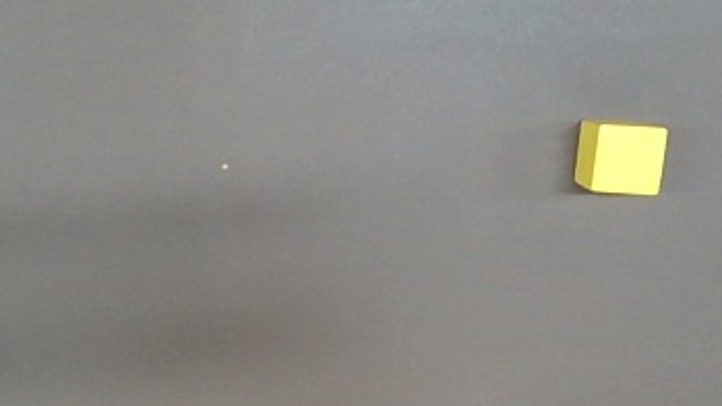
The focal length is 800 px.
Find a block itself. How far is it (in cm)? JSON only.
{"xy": [619, 156], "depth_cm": 57.4}
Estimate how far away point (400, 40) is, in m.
0.601
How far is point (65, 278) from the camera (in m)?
0.648
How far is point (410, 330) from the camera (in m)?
0.654
